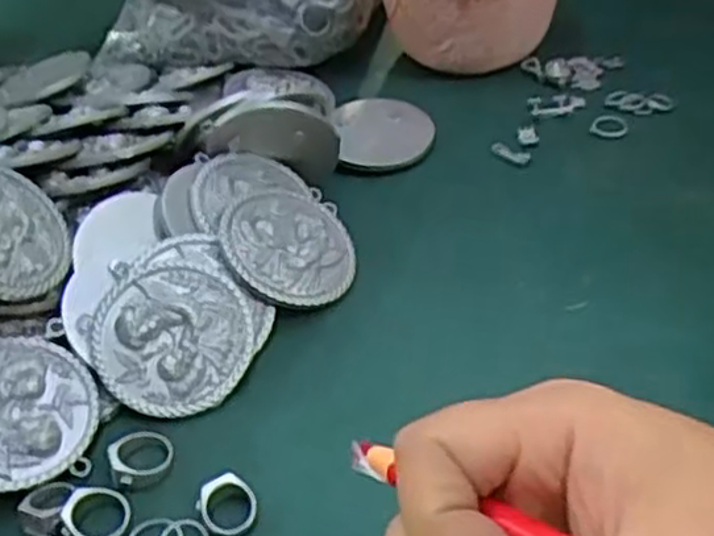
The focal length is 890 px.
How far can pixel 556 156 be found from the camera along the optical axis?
0.547m

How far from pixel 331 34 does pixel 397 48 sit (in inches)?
2.80

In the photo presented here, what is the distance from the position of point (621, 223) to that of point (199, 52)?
0.326 metres

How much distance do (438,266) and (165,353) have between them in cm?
15.2

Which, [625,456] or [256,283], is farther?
[256,283]

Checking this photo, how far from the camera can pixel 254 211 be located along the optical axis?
47.5 centimetres

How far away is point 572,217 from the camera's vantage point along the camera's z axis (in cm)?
50.2

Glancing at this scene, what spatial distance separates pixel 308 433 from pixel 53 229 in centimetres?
16.9

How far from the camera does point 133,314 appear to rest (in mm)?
427

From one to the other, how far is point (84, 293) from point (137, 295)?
0.093ft

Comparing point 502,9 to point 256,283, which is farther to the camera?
point 502,9

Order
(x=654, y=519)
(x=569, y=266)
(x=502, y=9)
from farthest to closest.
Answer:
1. (x=502, y=9)
2. (x=569, y=266)
3. (x=654, y=519)

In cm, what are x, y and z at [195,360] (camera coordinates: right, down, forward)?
(-7.6, 4.3, 42.7)

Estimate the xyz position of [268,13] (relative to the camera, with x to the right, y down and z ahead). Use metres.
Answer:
(-0.060, -0.173, 0.603)

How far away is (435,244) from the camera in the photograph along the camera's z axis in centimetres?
49.6

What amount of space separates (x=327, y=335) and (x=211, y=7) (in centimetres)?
28.1

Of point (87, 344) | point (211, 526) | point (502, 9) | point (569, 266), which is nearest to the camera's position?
point (211, 526)

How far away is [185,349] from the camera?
42.7cm

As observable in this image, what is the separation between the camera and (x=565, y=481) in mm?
205

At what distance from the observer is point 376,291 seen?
1.540ft

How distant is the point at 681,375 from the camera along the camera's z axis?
40.6 centimetres

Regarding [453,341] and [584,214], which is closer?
[453,341]

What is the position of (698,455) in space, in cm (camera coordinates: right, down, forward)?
(8.0, 4.4, 20.8)
